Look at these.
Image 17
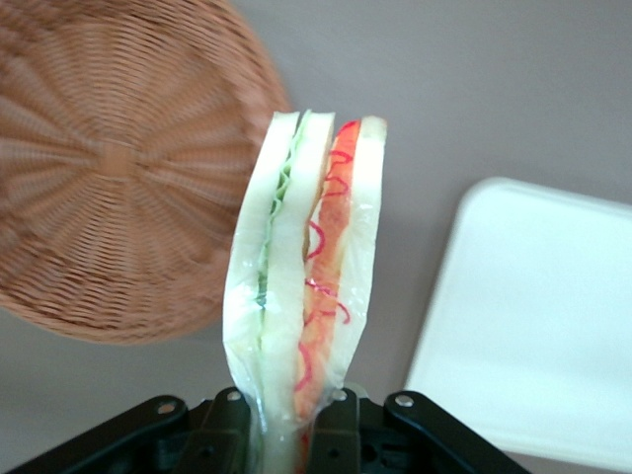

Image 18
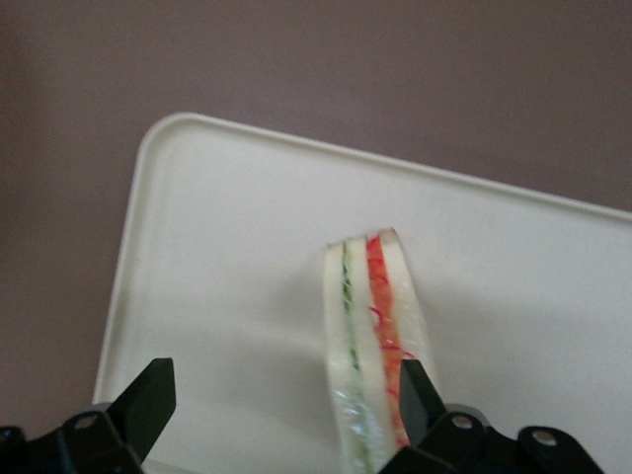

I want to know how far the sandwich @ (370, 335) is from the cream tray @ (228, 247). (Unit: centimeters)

11.1 cm

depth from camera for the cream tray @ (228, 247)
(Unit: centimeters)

26.0 cm

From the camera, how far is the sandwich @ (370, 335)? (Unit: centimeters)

23.2 cm

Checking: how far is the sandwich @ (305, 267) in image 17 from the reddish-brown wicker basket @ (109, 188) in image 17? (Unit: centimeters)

27.7 cm

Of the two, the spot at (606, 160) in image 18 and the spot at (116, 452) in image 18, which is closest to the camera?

the spot at (116, 452) in image 18

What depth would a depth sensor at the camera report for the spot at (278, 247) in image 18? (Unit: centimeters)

25.7 cm

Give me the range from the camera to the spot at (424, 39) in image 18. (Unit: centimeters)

24.1 cm

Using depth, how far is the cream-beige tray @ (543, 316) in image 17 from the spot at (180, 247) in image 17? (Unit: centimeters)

34.6 cm

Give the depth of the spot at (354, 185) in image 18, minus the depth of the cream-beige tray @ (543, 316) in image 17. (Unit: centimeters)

-11.6 cm

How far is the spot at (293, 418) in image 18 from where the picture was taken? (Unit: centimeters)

26.3 cm

